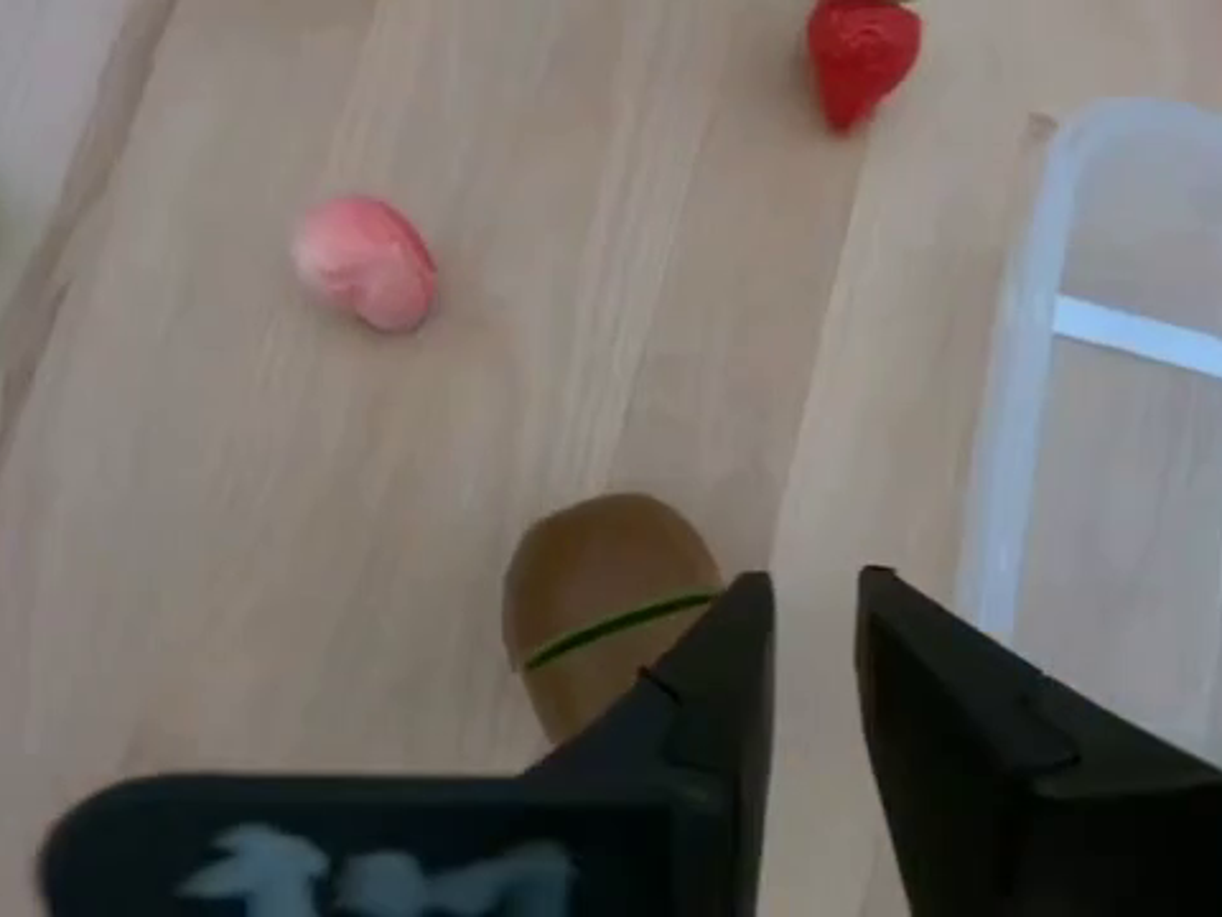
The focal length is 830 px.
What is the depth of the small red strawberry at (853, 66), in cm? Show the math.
Physical size ≈ 2.6 cm
Edges: (813, 66), (910, 66)
Apparent size = 910 - 813 = 97 px
Depth = focal length · physical size / apparent size = 830 · 2.6 / 97 = 22.2 cm
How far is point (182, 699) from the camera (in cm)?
19.5
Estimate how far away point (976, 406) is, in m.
0.238
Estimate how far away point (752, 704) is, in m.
0.069
